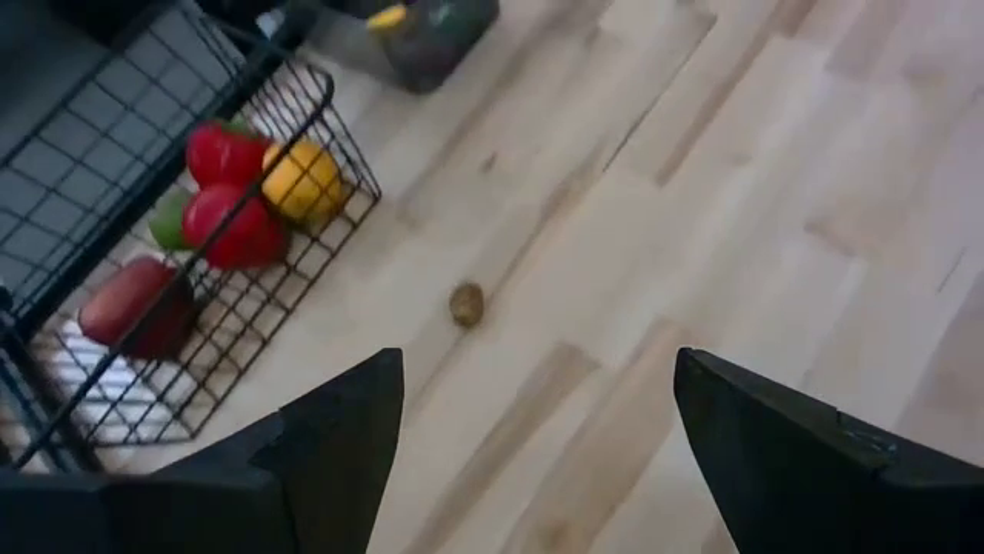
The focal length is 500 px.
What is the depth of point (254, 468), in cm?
5.9
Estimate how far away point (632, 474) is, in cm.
28.6
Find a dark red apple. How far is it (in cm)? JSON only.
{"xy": [125, 297], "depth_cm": 35.5}
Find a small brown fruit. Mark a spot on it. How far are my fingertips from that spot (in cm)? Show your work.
Where the fingertips would meet: at (542, 368), depth ~ 11.0 cm
Small brown fruit: at (466, 305), depth ~ 33.6 cm
Forward = object depth - fingertip depth = 33.6 - 11.0 = 22.6 cm
Right of the fingertips ~ -3.0 cm
Down from the fingertips ~ -0.3 cm
Distance = sqrt(forward**2 + right**2 + down**2) = sqrt(22.6**2 + (-3.0)**2 + (-0.3)**2) = 22.8 cm
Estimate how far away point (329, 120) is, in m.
0.460
